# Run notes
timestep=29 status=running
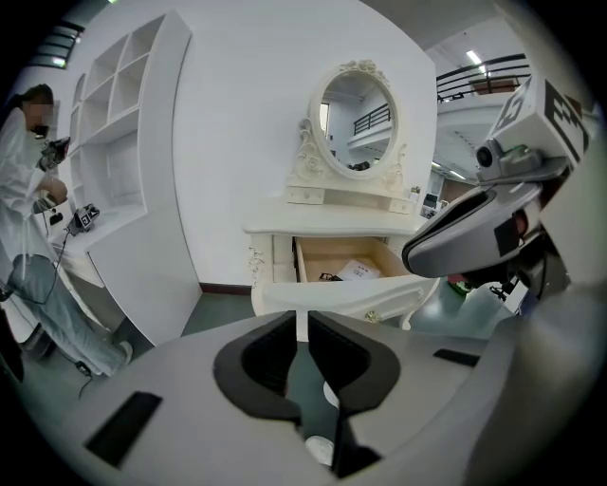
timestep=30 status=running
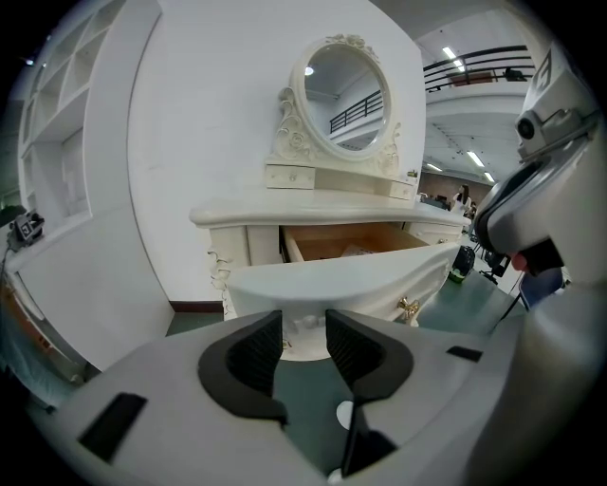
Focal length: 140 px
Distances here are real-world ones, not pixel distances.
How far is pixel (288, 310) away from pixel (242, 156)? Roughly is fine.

My estimate is 62 centimeters.

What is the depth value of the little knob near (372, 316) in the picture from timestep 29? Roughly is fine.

Maybe 24 centimeters.

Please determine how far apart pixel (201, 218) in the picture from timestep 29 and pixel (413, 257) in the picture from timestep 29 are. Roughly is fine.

Approximately 98 centimeters.

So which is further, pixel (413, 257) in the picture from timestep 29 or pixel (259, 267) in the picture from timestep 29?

Pixel (259, 267) in the picture from timestep 29 is farther.

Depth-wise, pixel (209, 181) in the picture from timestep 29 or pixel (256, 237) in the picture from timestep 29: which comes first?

Going with pixel (256, 237) in the picture from timestep 29.

